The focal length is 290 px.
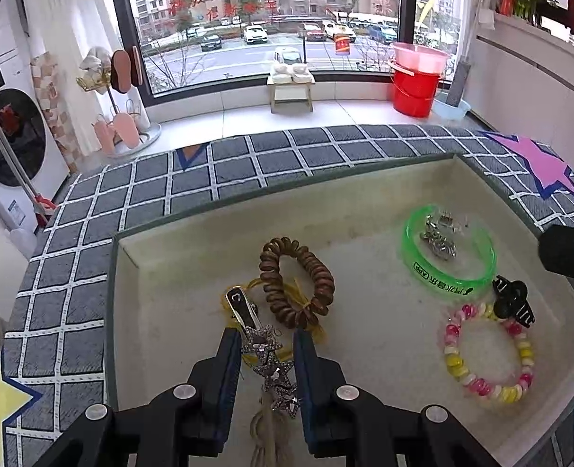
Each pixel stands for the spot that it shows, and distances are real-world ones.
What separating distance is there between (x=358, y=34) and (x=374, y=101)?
48.5 cm

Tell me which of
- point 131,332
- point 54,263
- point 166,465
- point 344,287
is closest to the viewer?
point 166,465

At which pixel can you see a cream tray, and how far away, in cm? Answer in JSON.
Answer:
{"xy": [360, 184], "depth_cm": 21.0}

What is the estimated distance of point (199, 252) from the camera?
190 mm

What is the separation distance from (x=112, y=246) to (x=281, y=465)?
16.1 centimetres

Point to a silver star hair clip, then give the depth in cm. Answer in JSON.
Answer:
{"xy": [265, 355], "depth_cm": 11.7}

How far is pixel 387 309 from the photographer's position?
0.160 m

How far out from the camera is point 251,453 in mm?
107

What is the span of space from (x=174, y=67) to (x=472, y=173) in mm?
1882

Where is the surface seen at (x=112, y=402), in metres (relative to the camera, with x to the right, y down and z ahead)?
(-0.078, 0.075, 0.098)

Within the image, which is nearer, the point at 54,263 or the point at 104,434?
the point at 104,434

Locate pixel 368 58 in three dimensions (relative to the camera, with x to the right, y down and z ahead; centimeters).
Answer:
(56.5, -119.5, 167.0)

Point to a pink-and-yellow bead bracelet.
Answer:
[485, 355]

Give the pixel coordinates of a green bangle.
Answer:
(447, 258)

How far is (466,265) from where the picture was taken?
0.180m

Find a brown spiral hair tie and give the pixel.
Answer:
(296, 282)

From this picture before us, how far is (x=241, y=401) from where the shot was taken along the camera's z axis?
0.126 meters

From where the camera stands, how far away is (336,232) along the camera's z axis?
0.667ft

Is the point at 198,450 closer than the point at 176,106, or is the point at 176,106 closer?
the point at 198,450

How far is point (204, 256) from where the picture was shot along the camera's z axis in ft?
0.622

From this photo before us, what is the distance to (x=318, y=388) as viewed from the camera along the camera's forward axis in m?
0.077

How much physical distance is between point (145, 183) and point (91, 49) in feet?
4.951
